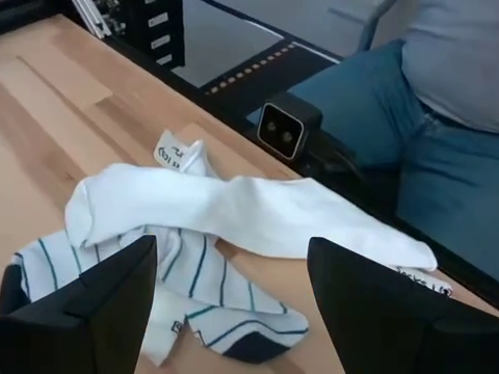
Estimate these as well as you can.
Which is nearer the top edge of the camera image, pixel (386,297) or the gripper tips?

the gripper tips

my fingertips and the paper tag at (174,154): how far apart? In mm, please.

199

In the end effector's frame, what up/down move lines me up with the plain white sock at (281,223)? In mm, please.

down: 59

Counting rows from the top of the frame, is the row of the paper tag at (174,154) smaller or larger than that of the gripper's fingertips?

smaller

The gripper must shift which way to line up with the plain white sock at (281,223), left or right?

right

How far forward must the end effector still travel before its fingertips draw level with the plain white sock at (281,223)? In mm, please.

142

